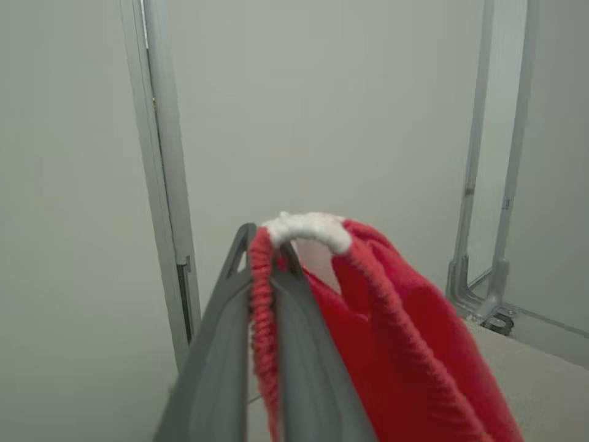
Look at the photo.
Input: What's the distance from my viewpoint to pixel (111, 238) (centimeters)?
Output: Approximately 38.8 centimeters.
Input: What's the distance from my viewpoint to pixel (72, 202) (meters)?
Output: Approximately 0.348 meters.
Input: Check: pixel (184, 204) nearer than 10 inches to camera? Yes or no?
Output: No.
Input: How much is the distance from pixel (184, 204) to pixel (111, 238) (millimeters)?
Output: Approximately 110 millimeters.
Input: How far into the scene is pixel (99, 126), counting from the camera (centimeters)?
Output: Approximately 34.8 centimeters.
